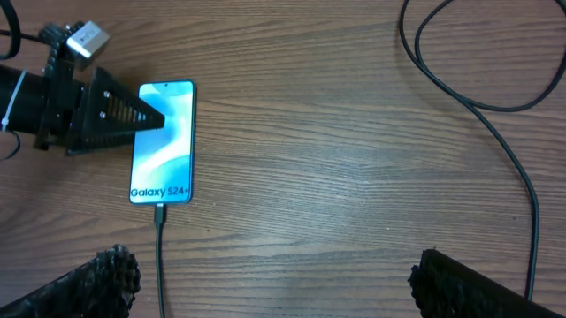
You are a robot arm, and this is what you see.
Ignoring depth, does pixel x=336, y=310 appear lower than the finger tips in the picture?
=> Yes
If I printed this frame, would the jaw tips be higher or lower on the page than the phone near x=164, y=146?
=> Lower
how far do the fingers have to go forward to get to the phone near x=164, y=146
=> 255 mm
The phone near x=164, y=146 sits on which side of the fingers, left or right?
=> Left
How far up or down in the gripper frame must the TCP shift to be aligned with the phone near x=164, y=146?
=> Down by 63 mm
